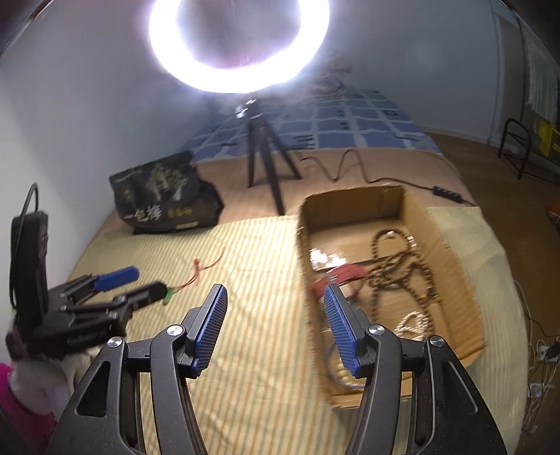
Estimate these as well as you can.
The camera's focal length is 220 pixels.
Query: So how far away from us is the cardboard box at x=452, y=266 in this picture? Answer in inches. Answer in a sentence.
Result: The camera sees the cardboard box at x=452, y=266 at a depth of 7.3 in.
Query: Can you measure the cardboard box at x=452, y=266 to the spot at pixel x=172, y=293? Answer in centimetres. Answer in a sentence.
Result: distance from the cardboard box at x=452, y=266 to the spot at pixel x=172, y=293 is roughly 38.6 cm
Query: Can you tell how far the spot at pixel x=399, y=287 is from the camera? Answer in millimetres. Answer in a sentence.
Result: The z-distance from the camera to the spot at pixel x=399, y=287 is 234 mm.
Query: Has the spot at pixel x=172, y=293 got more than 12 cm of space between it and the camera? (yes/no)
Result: Yes.
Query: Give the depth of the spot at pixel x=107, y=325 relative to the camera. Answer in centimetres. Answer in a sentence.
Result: Relative to the camera, the spot at pixel x=107, y=325 sits at a depth of 10.9 cm.
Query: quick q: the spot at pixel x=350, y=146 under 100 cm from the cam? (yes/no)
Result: Yes.
